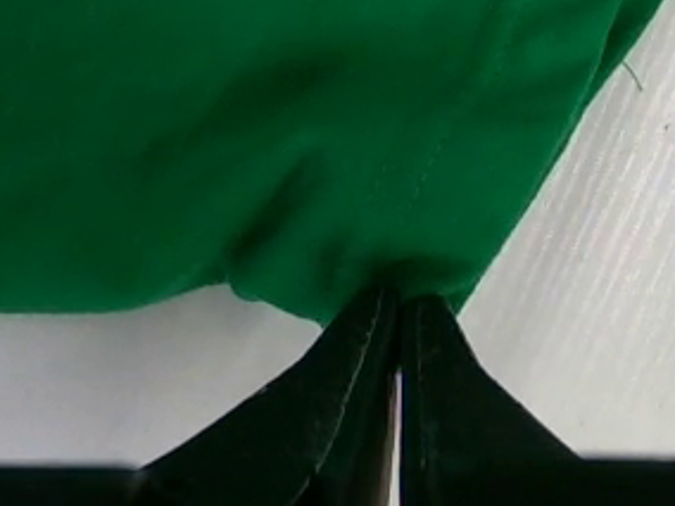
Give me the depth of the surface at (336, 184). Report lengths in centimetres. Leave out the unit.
16.5
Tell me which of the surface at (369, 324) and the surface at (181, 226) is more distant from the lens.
surface at (181, 226)
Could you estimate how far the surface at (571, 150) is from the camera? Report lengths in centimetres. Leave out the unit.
18.2
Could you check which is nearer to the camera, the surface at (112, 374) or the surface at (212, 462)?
surface at (212, 462)
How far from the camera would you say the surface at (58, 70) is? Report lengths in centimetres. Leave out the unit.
14.6
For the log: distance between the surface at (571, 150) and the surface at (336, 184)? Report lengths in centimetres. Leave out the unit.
5.1
